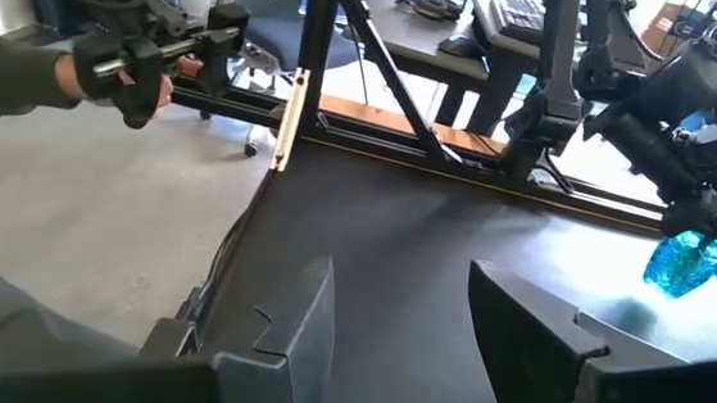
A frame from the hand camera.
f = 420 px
Report the point-to-point distance between the spot at (412, 34) and the spot at (449, 54). (Unit: m)
Around 0.126 meters.

From where the camera stands, is the spot at (346, 111) or the spot at (449, 54) closer?
Pretty sure it's the spot at (346, 111).

In three-dimensional space, how far apart are the spot at (657, 365) and the spot at (203, 234)? (Unit: m)
Looks like 1.678 meters.

Which would the camera see as farther away: the spot at (625, 241) or the spot at (412, 34)?
The spot at (412, 34), by depth.

